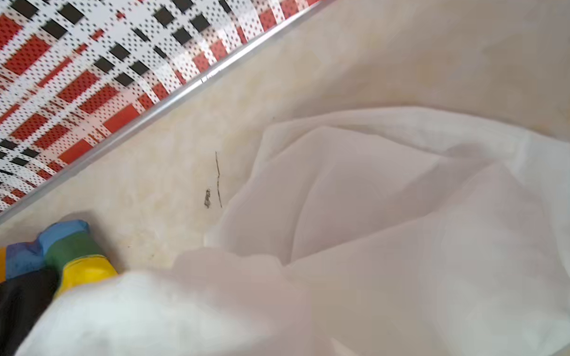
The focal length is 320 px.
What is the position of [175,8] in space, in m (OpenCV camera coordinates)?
(-0.135, -0.195, 0.375)

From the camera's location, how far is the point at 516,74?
24.8 cm

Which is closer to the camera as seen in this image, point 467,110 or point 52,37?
point 467,110

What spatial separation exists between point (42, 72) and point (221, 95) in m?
0.25

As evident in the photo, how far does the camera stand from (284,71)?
1.149 feet

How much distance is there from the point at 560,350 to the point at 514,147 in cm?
11.4

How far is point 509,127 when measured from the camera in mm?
232

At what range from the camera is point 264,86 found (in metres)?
0.35

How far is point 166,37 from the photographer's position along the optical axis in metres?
0.41

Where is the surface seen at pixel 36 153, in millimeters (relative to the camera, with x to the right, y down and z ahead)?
(-422, -39, 500)

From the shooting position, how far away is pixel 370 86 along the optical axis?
11.69 inches

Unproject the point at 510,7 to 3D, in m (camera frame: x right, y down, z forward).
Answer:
(0.178, -0.127, 0.268)

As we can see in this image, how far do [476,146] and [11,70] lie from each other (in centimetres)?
51.7

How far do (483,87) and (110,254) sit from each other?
0.41 metres

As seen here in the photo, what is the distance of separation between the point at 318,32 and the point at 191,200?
22.1cm

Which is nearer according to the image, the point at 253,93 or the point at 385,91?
the point at 385,91

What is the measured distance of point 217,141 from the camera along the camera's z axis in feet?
1.17

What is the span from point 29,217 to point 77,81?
23.8 cm

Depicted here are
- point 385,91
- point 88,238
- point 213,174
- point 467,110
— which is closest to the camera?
point 467,110

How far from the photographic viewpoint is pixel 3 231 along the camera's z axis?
51.1 cm

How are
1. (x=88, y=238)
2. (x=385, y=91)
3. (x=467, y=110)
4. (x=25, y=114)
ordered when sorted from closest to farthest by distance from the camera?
(x=467, y=110)
(x=385, y=91)
(x=88, y=238)
(x=25, y=114)

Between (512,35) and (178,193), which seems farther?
(178,193)

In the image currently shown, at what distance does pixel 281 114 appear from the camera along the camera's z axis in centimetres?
33.0
